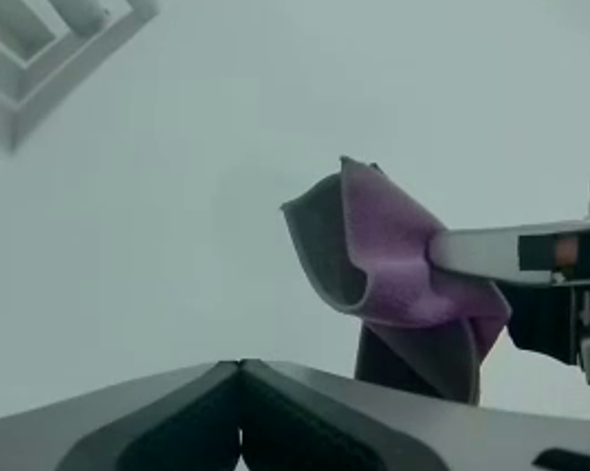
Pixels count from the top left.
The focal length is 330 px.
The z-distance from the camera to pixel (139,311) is 0.765 m.
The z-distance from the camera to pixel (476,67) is 0.829 m.
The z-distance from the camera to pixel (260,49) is 0.826 m.
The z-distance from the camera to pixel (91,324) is 0.753 m.
